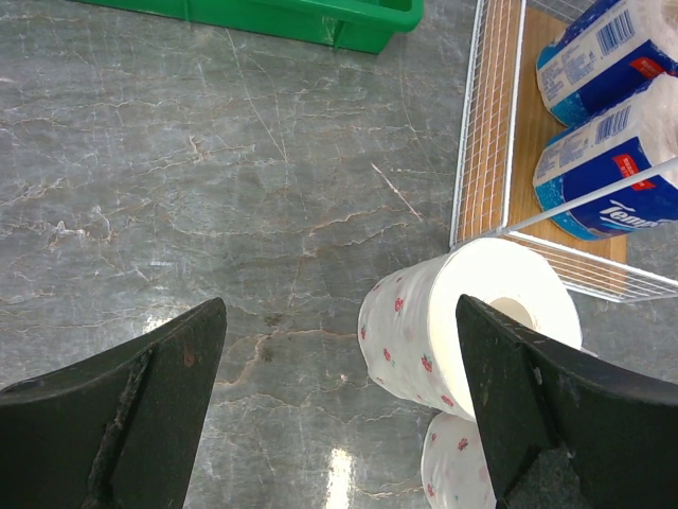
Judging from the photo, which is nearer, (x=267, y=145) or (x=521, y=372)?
(x=521, y=372)

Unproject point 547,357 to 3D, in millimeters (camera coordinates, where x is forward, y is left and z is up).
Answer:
(87, -43, -22)

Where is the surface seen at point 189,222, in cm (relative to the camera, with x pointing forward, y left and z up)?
(31.5, 11.9, 2.6)

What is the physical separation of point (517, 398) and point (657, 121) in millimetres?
304

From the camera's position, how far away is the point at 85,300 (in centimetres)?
28.5

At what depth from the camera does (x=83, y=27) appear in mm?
318

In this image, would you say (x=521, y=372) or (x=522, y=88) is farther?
(x=522, y=88)

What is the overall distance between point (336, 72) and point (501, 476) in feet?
1.159

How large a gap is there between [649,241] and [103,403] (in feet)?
1.757

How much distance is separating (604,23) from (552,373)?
14.85 inches

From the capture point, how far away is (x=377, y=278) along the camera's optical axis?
35.1 cm

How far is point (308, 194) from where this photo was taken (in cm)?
34.6

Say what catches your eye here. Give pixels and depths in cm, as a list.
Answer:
- flowered roll (413, 329): 24.1 cm

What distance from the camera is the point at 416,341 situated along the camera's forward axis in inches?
9.42

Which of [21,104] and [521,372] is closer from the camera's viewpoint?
[521,372]

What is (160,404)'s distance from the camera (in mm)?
100

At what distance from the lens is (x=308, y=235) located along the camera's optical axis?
340 millimetres

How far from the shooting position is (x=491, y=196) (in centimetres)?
33.7
